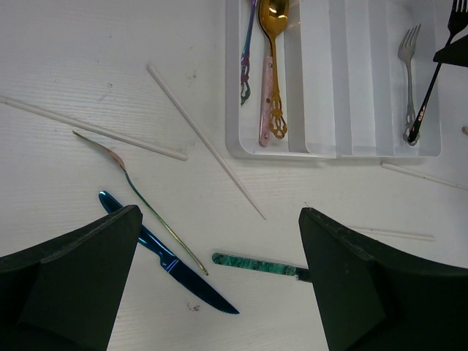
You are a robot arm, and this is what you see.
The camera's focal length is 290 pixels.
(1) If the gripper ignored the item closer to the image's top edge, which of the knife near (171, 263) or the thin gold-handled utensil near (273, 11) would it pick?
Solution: the knife
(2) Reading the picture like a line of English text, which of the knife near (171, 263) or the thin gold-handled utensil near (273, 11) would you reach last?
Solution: the thin gold-handled utensil
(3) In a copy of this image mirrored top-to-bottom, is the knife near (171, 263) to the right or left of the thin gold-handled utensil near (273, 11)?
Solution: left
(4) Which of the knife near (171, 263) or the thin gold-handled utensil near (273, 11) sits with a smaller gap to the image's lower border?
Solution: the knife
